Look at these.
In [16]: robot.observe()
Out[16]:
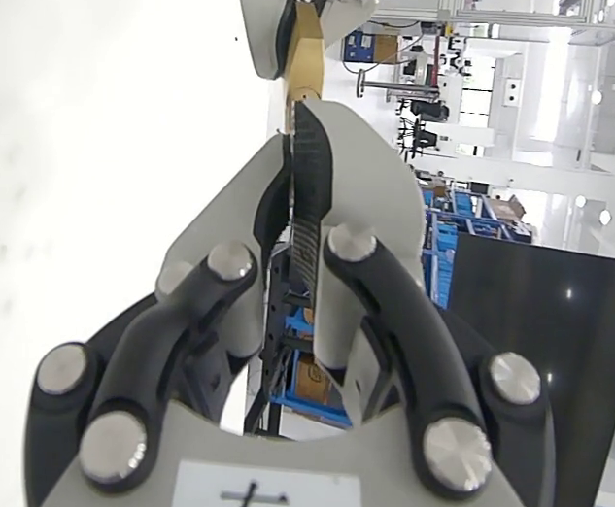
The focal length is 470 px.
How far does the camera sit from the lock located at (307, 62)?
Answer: 14.8 cm
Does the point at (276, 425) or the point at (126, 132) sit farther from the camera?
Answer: The point at (276, 425)
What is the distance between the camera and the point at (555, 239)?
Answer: 669.6 cm
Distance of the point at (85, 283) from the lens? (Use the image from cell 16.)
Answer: 27.8 cm
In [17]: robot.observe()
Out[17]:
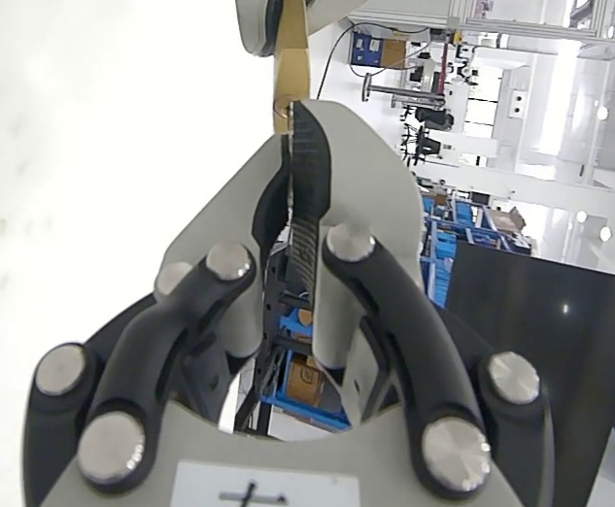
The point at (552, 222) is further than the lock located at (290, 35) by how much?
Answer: 646.5 cm
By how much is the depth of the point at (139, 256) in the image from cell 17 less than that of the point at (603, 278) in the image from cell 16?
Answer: 169.4 cm
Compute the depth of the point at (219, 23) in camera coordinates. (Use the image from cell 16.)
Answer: 34.7 cm
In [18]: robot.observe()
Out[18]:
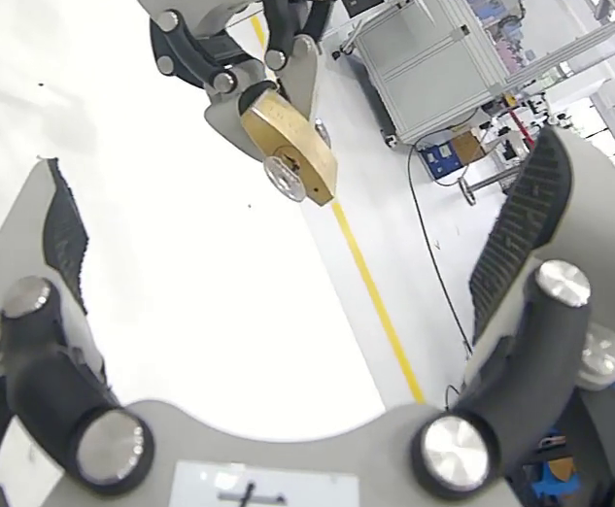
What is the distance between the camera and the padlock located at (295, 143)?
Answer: 17.4 cm
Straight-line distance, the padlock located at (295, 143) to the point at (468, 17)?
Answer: 337.9 cm
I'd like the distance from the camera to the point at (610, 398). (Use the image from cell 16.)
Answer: 213.1 cm
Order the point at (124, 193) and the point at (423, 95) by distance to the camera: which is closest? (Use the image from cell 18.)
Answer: The point at (124, 193)
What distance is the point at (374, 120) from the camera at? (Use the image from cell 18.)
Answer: 336.1 cm
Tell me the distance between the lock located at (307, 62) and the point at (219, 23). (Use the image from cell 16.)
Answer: 24.3 cm
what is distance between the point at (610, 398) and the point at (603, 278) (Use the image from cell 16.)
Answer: 50.3 cm
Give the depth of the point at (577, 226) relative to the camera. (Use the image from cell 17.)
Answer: 653.8 cm
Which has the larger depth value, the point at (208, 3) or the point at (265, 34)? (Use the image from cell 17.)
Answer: The point at (208, 3)
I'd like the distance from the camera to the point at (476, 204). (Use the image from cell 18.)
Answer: 483.6 cm
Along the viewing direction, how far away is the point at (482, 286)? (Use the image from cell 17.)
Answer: 221.7 cm
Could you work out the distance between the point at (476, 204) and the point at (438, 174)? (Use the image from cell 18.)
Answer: 110.2 cm
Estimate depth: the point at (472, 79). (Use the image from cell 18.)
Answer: 301.2 cm
